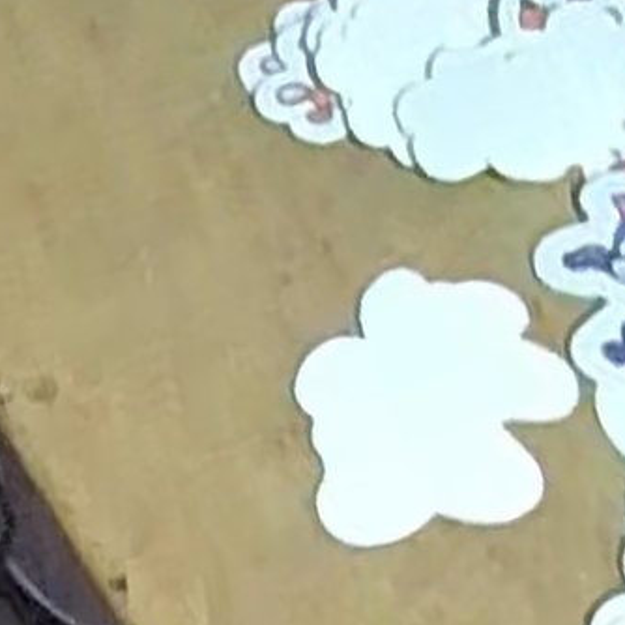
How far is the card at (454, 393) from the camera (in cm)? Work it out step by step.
Edge pixels: (293, 398), (578, 398)
Real size ≈ 5.9 cm
Size in pixels = 578 − 293 = 285 px
Focal length ≈ 1460 px
Distance from the camera = focal length × real size ÷ size in pixels = 1460 × 5.9 ÷ 285 = 30.2 cm
